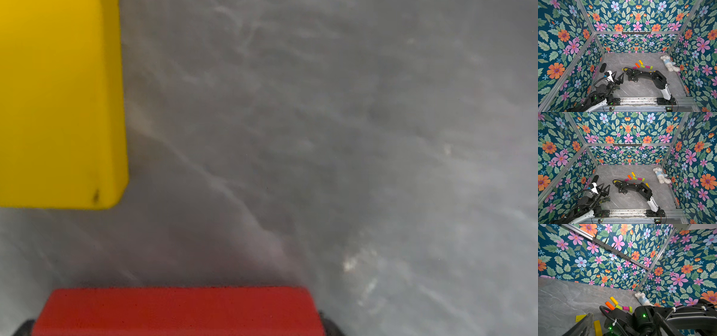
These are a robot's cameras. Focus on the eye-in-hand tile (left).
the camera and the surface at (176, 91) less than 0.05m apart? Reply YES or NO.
NO
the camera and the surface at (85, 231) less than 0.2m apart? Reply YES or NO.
YES
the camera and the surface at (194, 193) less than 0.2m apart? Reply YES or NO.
YES
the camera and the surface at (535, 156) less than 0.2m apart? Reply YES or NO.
YES
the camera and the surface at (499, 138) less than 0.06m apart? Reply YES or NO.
NO
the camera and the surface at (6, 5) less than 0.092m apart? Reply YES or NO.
YES
